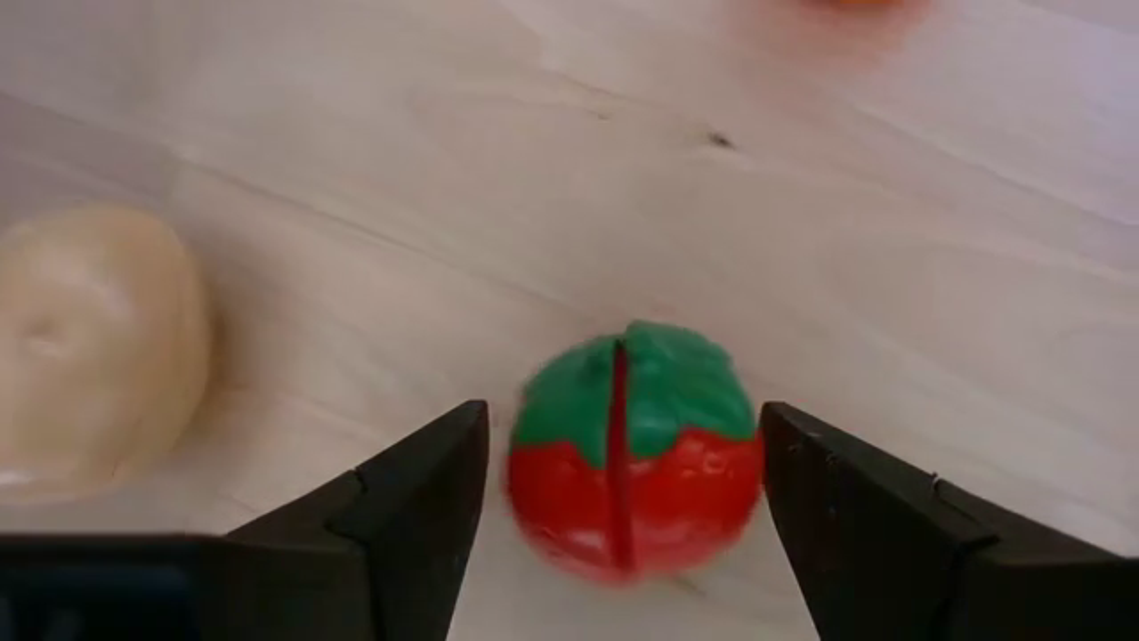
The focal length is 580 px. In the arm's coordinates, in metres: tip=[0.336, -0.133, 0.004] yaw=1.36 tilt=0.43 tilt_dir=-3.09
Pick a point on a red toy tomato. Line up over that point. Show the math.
Red toy tomato: pixel (634, 472)
Where the gripper would land: (628, 426)
Offset right in the image ≈ 0.001 m
Offset up in the image ≈ -0.005 m
Image right, in the arm's axes = (cos(yaw), sin(yaw)) = (cos(1.36), sin(1.36)) = (0.209, 0.978)
Image up, in the arm's axes = (-sin(yaw), cos(yaw)) = (-0.978, 0.209)
Move = offset right × image right + offset up × image up = 0.001 × (0.209, 0.978) + (-0.005) × (-0.978, 0.209) = (0.005, 0.000) m
Target = tip + move = (0.336, -0.133) + (0.005, 0.000) = (0.341, -0.133) m
Length of the move = √(0.005² + 0.000²) = 0.005 m
Lined up to begin with (within 0.02 m)? 0.005 < 0.02, so yes
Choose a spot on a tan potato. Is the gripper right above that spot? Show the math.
Tan potato: pixel (104, 317)
Where the gripper would land: (628, 426)
Offset right in the image ≈ -0.092 m
Offset up in the image ≈ 0.019 m
Image right, in the arm's axes = (cos(yaw), sin(yaw)) = (cos(1.36), sin(1.36)) = (0.209, 0.978)
Image up, in the arm's axes = (-sin(yaw), cos(yaw)) = (-0.978, 0.209)
Move = offset right × image right + offset up × image up = -0.092 × (0.209, 0.978) + 0.019 × (-0.978, 0.209) = (-0.038, -0.086) m
Target = tip + move = (0.336, -0.133) + (-0.038, -0.086) = (0.298, -0.219) m
Length of the move = √((-0.038)² + (-0.086)²) = 0.094 m
Lined up (within 0.02 m)? 0.094 ≥ 0.02, so no
